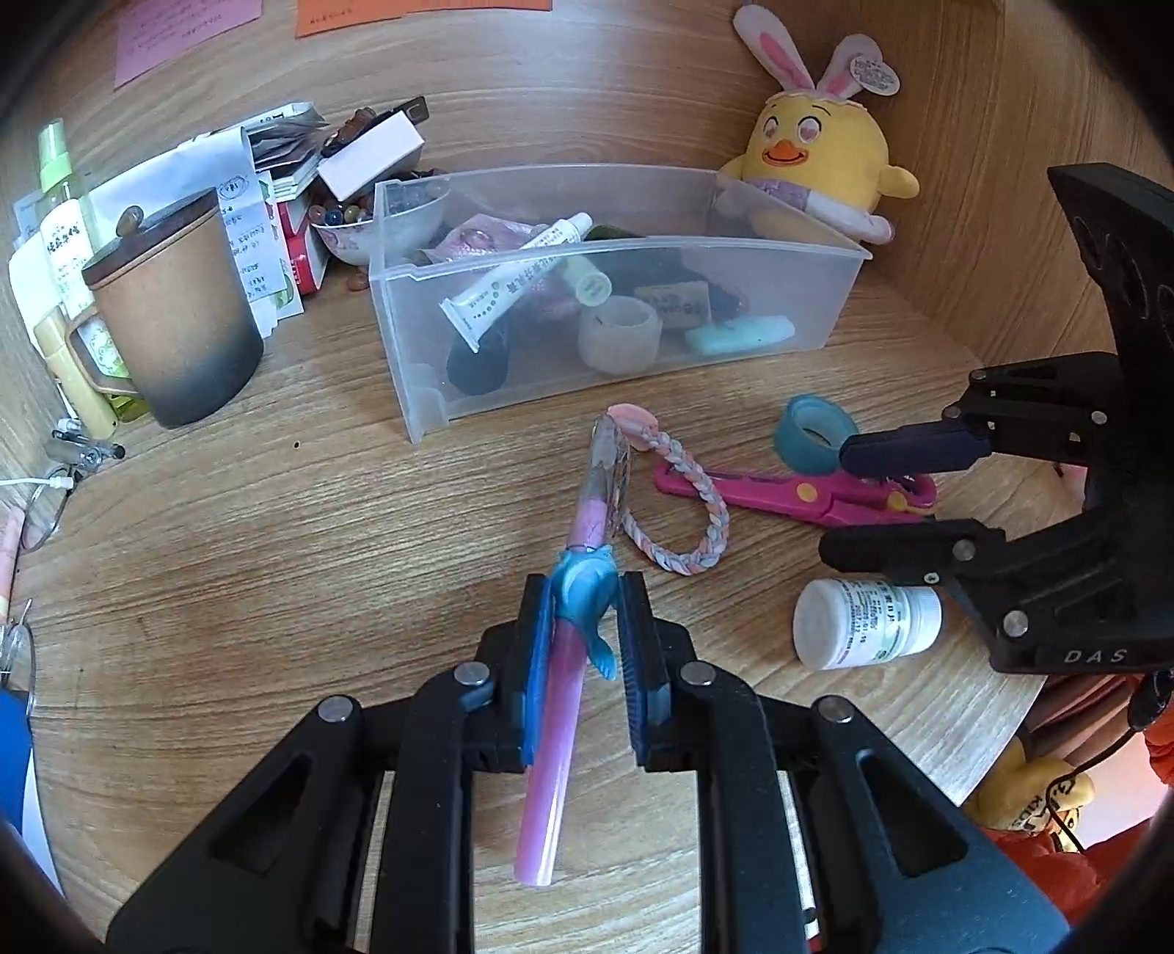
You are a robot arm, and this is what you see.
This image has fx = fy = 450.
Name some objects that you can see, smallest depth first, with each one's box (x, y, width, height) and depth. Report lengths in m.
- white pill bottle: [792, 579, 150, 92]; 0.112 m
- white ointment tube: [440, 213, 153, 140]; 0.149 m
- braided hair tie: [607, 404, 122, 172]; 0.174 m
- clear plastic bin: [370, 164, 500, 278]; 0.176 m
- blue tape roll: [773, 394, 86, 82]; 0.189 m
- white small box: [317, 112, 107, 90]; 0.223 m
- yellow plush toy: [722, 5, 197, 239]; 0.270 m

